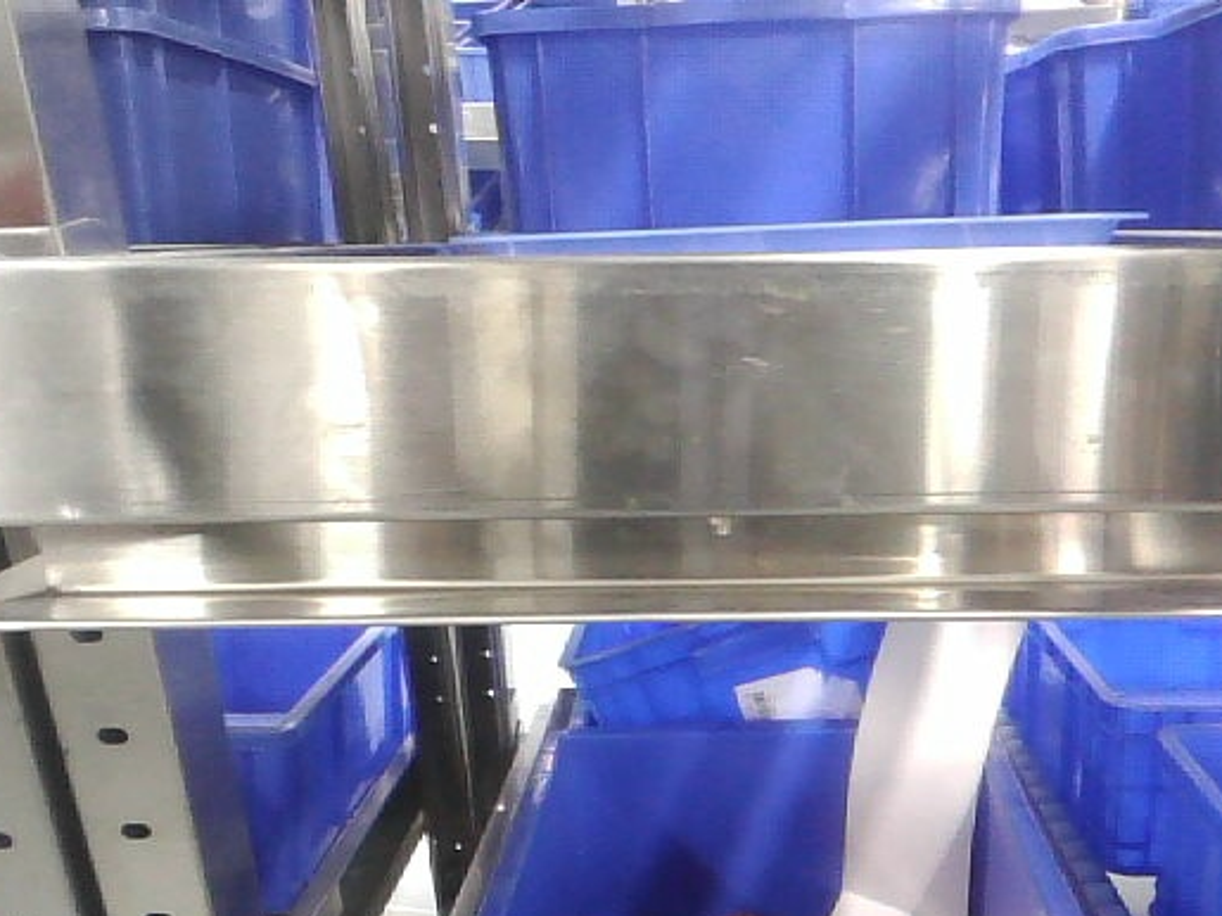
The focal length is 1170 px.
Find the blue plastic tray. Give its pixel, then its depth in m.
(985, 226), 0.537 m
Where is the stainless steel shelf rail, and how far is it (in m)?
(691, 430), 0.312 m
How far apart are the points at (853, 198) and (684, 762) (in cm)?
44.7
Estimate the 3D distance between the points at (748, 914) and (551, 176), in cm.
58.3
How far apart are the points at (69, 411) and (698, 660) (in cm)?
66.9
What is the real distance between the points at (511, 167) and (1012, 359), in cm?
58.1
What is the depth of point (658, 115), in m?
0.77
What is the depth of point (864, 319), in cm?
30.3
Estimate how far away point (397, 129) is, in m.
1.02
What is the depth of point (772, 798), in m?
0.94
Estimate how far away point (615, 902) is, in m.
0.96
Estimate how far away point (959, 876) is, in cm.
89.0
